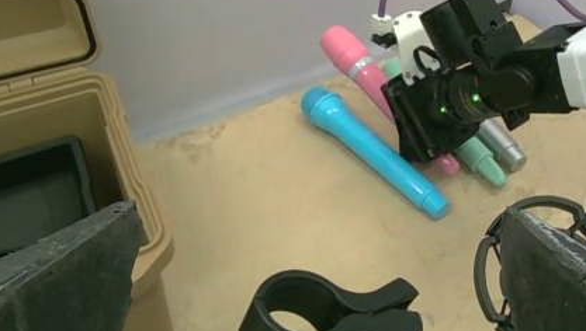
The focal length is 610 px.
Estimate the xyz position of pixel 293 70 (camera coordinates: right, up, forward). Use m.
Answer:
(0.002, 0.133, 0.839)

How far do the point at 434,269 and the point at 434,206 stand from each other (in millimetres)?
72

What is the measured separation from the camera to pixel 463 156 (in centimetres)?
71.4

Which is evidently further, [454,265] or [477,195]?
[477,195]

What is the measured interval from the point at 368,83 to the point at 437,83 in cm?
10.9

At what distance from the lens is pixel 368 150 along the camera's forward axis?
0.711m

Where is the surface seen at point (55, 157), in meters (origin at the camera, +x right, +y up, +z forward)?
(-0.221, 0.009, 0.591)

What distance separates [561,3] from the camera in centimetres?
87.3

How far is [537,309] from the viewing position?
0.115m

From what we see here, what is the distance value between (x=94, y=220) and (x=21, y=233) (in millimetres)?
510

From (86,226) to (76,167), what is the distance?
48.1cm

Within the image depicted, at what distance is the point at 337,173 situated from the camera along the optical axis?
0.723 meters

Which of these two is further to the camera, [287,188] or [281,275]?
[287,188]

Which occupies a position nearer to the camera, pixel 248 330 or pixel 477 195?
pixel 248 330

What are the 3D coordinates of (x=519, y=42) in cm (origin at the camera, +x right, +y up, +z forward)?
(19.7, 10.7, 50.2)

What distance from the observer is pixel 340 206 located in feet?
2.257

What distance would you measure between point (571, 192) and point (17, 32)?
614mm

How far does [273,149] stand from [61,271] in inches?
25.34

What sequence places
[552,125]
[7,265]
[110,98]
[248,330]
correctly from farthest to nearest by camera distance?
1. [552,125]
2. [110,98]
3. [248,330]
4. [7,265]

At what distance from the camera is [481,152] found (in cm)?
70.1

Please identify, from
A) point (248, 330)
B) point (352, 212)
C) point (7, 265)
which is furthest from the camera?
point (352, 212)

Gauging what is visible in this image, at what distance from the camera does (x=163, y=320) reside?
52.5 centimetres

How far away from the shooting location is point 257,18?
75.0 centimetres
